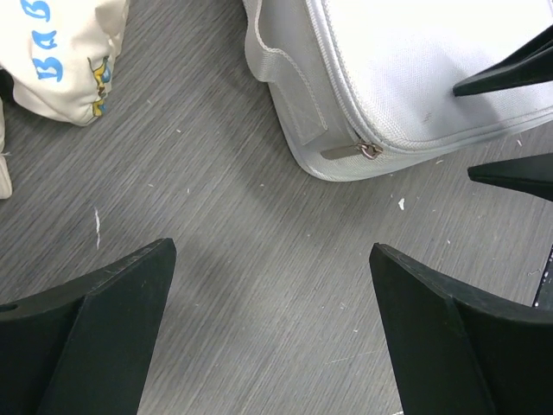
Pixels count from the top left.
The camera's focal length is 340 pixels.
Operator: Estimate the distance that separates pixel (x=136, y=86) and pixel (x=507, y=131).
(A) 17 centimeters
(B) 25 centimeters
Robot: (B) 25 centimeters
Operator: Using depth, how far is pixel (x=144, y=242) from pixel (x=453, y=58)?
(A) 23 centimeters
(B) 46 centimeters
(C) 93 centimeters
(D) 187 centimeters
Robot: (A) 23 centimeters
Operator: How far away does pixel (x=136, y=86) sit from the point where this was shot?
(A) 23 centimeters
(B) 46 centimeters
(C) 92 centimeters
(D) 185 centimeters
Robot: (A) 23 centimeters
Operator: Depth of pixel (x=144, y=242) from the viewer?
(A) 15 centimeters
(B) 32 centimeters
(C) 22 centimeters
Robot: (C) 22 centimeters
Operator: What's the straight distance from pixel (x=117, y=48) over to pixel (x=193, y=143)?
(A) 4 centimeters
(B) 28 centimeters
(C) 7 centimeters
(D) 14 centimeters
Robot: (C) 7 centimeters
